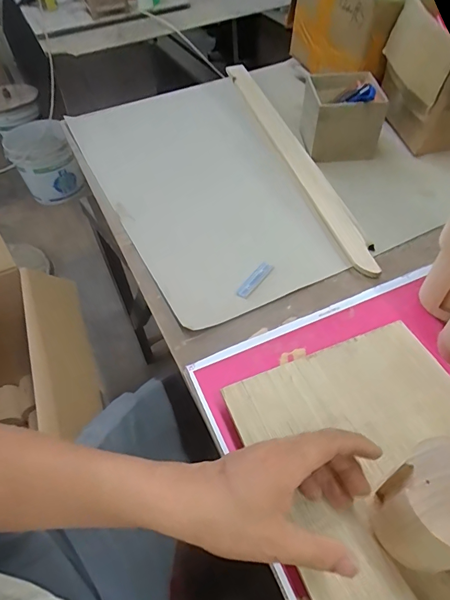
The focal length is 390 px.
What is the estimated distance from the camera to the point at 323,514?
0.358m

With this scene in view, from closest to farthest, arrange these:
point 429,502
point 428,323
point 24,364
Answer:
point 429,502
point 428,323
point 24,364

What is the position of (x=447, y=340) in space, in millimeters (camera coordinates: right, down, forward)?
(271, 50, 478)

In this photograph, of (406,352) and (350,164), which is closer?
(406,352)

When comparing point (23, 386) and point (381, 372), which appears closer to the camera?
point (381, 372)

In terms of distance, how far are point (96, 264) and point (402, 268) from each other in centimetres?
105.7

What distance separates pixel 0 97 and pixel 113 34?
92.6 centimetres

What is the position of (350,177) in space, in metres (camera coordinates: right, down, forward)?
(0.258, -0.252, 0.807)

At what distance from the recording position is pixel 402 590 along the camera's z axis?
1.043 feet

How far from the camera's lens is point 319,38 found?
88.0 centimetres

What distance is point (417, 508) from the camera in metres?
0.270

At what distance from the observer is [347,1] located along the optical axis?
2.494 feet

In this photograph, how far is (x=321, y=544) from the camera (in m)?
0.280

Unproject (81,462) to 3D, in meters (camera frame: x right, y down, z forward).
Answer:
(-0.114, 0.129, 0.312)

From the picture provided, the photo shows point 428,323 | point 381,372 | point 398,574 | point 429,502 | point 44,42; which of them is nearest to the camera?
point 429,502

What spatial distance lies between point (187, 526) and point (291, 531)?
76 mm

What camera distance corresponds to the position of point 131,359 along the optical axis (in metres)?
1.373

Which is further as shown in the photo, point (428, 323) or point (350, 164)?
point (350, 164)

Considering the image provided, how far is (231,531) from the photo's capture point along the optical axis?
11.24 inches

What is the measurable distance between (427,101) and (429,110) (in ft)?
0.053

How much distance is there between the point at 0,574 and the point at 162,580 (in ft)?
0.573

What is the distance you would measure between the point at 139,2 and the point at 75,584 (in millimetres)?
1658

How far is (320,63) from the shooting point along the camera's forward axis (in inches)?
36.04
